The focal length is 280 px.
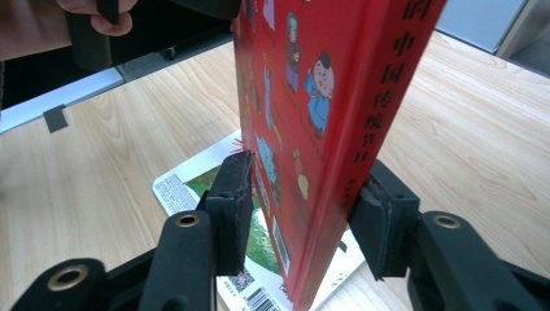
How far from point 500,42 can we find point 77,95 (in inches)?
76.90

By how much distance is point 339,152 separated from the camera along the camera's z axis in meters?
0.06

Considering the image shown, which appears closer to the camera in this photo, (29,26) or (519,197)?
(29,26)

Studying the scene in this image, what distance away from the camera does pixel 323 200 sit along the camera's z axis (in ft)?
0.25

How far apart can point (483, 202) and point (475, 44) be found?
1423 mm

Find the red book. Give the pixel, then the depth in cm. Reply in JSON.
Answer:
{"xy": [324, 78], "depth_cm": 5.9}

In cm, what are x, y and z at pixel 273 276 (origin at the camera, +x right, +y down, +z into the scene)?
(0.0, 9.4, 21.9)

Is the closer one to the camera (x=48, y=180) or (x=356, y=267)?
(x=356, y=267)

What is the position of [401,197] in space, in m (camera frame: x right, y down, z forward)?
(0.032, 0.010, 0.071)

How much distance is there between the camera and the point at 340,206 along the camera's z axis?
80 millimetres

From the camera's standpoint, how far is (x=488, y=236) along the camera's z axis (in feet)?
0.75

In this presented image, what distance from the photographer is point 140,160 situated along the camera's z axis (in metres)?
0.30

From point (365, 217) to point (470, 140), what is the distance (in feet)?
0.92

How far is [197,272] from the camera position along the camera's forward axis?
5.2cm

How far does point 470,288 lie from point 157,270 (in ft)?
0.18

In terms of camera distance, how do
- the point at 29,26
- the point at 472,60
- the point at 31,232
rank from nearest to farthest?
the point at 29,26
the point at 31,232
the point at 472,60

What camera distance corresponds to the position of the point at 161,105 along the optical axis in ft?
1.17

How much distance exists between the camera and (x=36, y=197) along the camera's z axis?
0.28m
